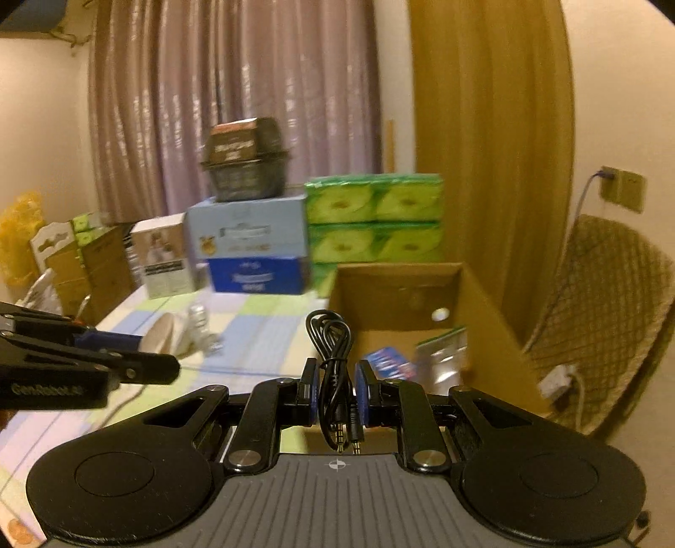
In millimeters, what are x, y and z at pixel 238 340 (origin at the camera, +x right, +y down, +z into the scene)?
(-176, 88, 556)

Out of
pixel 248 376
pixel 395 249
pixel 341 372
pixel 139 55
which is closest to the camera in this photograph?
pixel 341 372

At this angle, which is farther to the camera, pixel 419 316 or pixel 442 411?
pixel 419 316

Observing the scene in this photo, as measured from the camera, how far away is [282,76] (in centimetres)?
132.2

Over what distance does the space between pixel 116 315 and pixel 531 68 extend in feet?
4.135

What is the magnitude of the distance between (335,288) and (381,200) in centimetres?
21.4

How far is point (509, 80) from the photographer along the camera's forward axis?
60.0 cm

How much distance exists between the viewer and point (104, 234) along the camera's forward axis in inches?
45.78

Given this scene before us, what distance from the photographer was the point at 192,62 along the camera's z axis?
123.5 centimetres

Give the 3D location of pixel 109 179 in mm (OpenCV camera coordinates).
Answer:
(-1464, -730, 1574)

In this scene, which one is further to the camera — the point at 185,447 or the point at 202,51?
the point at 202,51

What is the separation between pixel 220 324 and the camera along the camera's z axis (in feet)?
1.985

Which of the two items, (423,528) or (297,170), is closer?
(423,528)

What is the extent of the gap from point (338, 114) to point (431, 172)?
2.889ft

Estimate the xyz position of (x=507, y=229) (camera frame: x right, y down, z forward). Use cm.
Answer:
(48.7, -17.5, 79.1)

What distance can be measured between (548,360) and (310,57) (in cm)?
163.0

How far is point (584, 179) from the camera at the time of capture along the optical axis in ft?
2.108

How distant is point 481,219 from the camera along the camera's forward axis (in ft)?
2.571

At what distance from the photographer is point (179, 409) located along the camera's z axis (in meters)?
0.073

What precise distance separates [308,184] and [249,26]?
1358mm

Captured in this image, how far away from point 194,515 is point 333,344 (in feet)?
0.357

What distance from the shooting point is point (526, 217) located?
2.525 feet

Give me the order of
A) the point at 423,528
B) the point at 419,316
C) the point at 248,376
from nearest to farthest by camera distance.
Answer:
the point at 423,528
the point at 248,376
the point at 419,316
